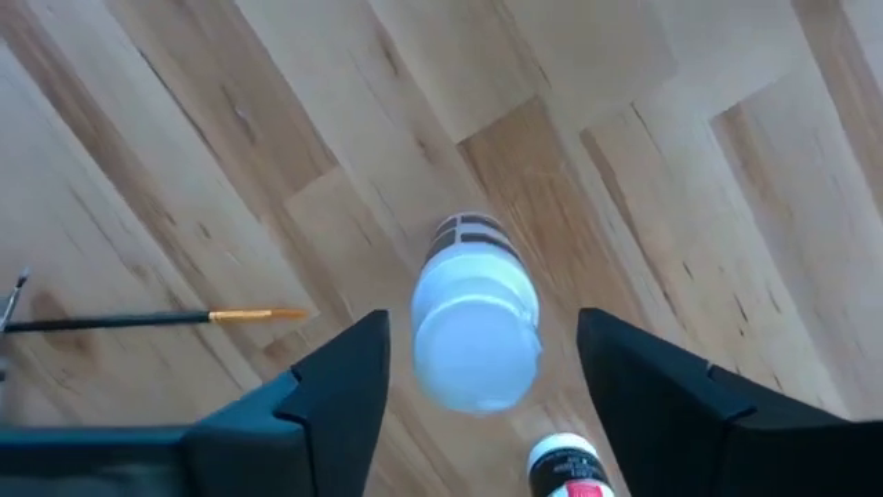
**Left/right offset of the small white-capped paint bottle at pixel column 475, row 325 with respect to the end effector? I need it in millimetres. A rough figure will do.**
5 mm left, more or less.

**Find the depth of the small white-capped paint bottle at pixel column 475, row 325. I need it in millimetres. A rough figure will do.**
I'd estimate 96 mm.

